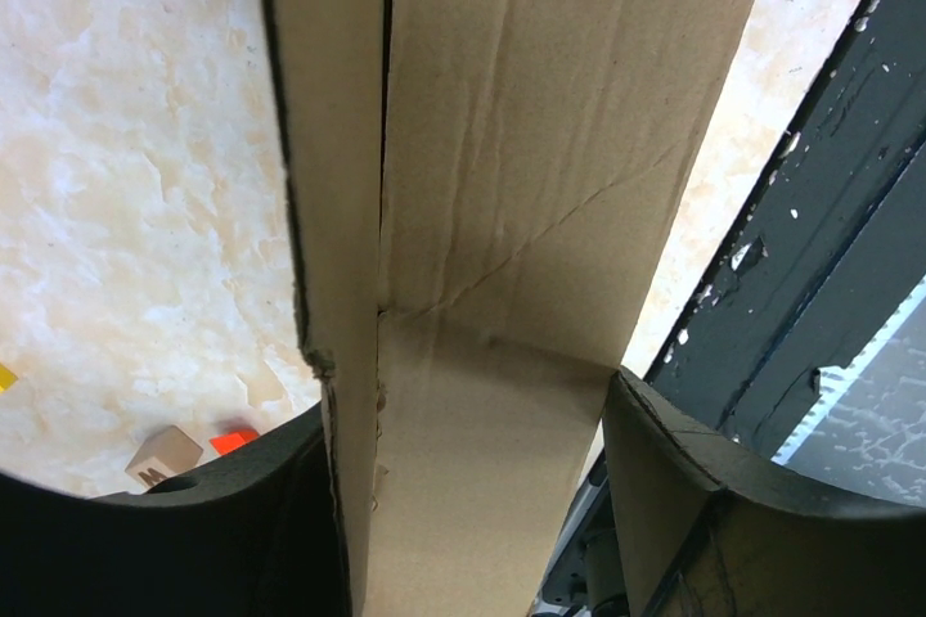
How far do the arm's fingertips sit from the box at pixel (x=485, y=198)?
0.059 meters
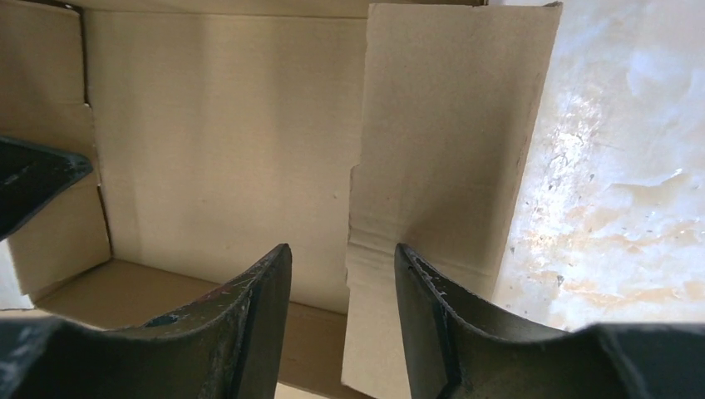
How far do the arm's fingertips sit from the box at pixel (x=199, y=91)?
0.147 meters
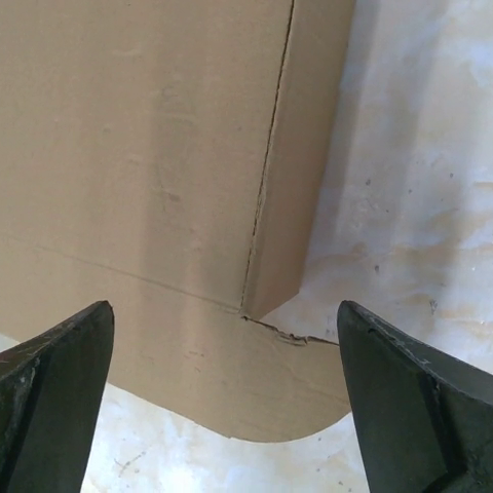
How far do the arm's fingertips sit from the cardboard at pixel (x=111, y=125)?
0.103 meters
